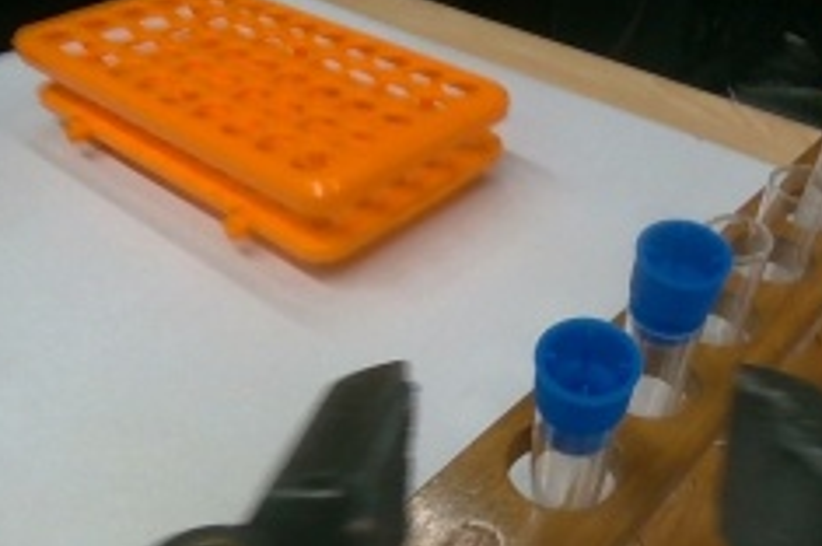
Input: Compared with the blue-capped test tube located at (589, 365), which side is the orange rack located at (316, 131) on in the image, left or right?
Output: left
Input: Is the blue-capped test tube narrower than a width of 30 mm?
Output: Yes.
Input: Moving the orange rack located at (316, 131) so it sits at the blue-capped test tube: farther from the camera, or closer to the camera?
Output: closer
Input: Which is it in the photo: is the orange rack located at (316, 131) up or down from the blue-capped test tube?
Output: up
